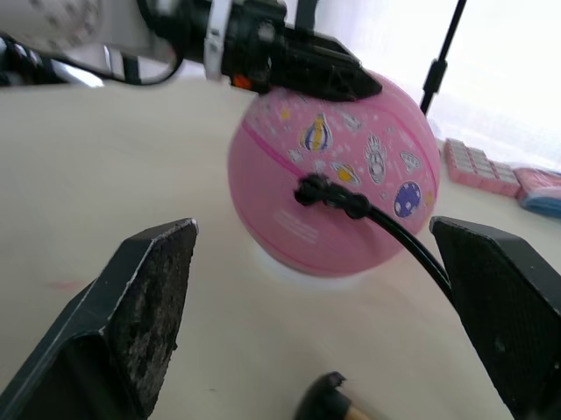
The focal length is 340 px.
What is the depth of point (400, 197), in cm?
21.4
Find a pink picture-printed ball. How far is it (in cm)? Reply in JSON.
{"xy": [372, 144], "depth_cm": 20.7}
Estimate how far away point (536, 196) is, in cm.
47.1
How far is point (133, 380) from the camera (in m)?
0.063
